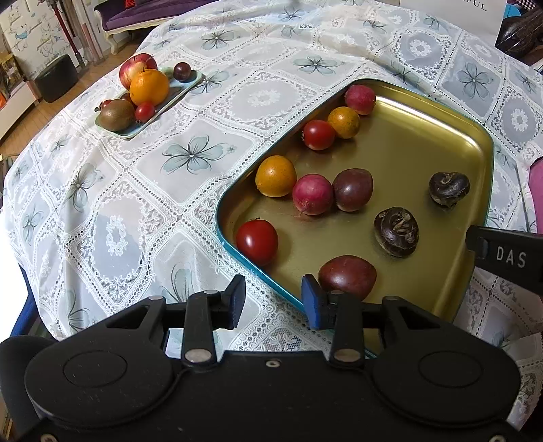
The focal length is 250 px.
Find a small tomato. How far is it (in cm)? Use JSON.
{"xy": [145, 112], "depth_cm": 32.4}
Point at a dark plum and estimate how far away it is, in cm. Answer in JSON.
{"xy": [181, 71], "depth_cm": 37.2}
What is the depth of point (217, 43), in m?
0.444
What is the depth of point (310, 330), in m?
0.182
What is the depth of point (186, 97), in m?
0.360
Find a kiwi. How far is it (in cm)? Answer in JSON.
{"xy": [115, 115], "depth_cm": 30.9}
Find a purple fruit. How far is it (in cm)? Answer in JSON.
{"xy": [347, 273], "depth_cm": 17.1}
